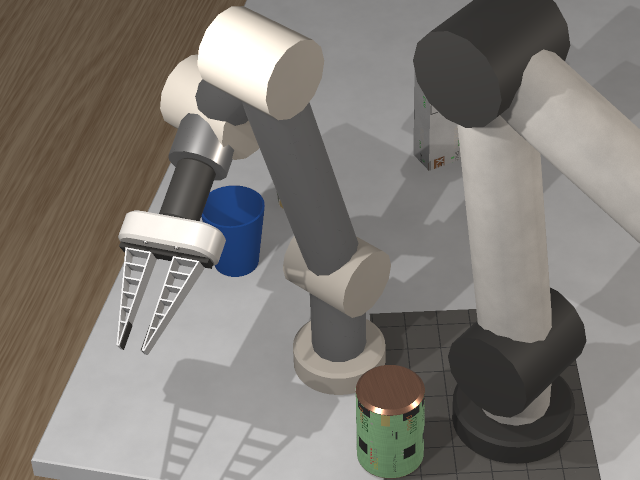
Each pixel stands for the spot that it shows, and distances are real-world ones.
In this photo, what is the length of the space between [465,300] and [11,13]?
2.288m

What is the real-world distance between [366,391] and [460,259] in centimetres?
36.7

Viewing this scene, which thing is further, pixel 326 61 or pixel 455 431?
pixel 326 61

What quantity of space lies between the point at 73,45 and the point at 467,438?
231.4 cm

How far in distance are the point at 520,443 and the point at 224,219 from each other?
1.640 ft

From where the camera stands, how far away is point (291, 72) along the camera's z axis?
62.48 inches

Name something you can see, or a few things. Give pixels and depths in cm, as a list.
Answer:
- cup [237, 227]: 204.8 cm

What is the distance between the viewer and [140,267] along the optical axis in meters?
1.694

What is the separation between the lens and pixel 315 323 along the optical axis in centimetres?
193.1

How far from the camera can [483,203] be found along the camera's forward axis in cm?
169.5

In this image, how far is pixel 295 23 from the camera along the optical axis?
2528 mm

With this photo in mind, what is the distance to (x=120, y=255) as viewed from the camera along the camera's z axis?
11.211 ft

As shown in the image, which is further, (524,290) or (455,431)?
(455,431)

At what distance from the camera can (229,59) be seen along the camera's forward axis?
1.590 m

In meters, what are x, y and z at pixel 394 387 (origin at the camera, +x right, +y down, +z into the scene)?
(0.079, 0.157, 1.817)

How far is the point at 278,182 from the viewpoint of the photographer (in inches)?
68.21

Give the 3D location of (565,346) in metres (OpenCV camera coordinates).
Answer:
(0.263, 0.114, 1.824)
